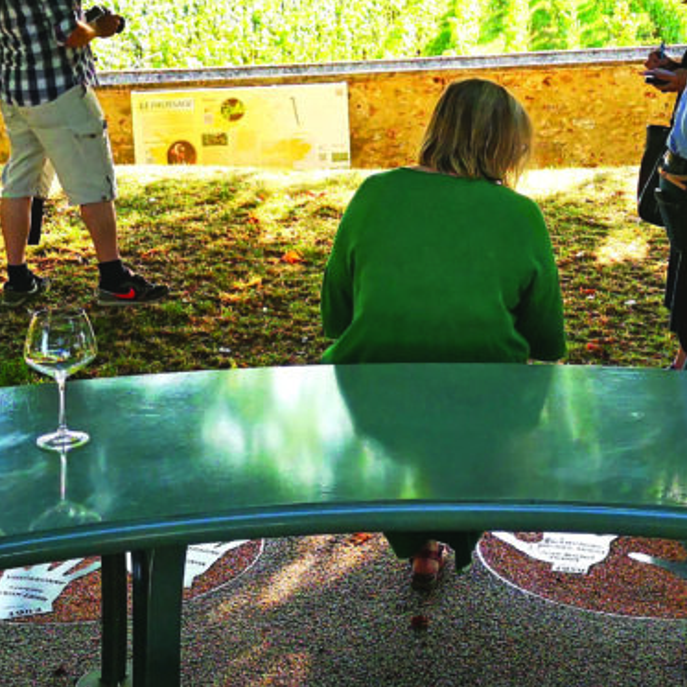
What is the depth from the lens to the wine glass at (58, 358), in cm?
239.6
